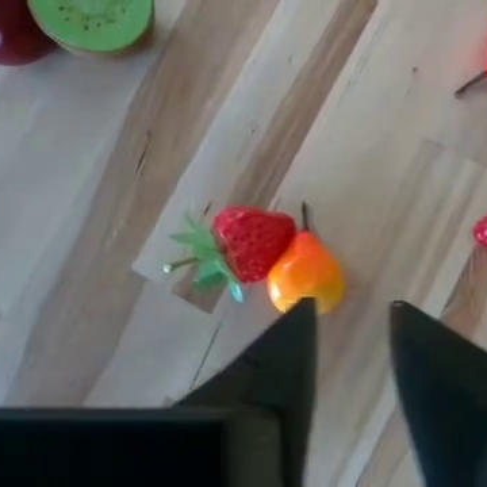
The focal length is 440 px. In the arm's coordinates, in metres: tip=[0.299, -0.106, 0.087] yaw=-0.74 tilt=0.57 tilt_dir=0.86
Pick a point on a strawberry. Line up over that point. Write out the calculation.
Strawberry: pixel (246, 242)
Going straight down, the gripper lands at: (338, 333)
Offset right in the image ≈ -0.036 m
Offset up in the image ≈ 0.033 m
Image right, in the arm's axes = (cos(yaw), sin(yaw)) = (cos(-0.74), sin(-0.74)) = (0.738, -0.674)
Image up, in the arm's axes = (-sin(yaw), cos(yaw)) = (0.674, 0.738)
Move = offset right × image right + offset up × image up = -0.036 × (0.738, -0.674) + 0.033 × (0.674, 0.738) = (-0.004, 0.049) m
Target = tip + move = (0.299, -0.106) + (-0.004, 0.049) = (0.295, -0.057) m
Length of the move = √((-0.004)² + 0.049²) = 0.049 m
Lined up already (within 0.02 m)? 0.049 ≥ 0.02, so no
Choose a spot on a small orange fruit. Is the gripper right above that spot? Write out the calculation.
Small orange fruit: pixel (306, 276)
Going straight down, the gripper lands at: (338, 333)
Offset right in the image ≈ -0.013 m
Offset up in the image ≈ 0.020 m
Image right, in the arm's axes = (cos(yaw), sin(yaw)) = (cos(-0.74), sin(-0.74)) = (0.738, -0.674)
Image up, in the arm's axes = (-sin(yaw), cos(yaw)) = (0.674, 0.738)
Move = offset right × image right + offset up × image up = -0.013 × (0.738, -0.674) + 0.020 × (0.674, 0.738) = (0.004, 0.024) m
Target = tip + move = (0.299, -0.106) + (0.004, 0.024) = (0.303, -0.082) m
Length of the move = √(0.004² + 0.024²) = 0.024 m
Lined up (within 0.02 m)? 0.024 ≥ 0.02, so no
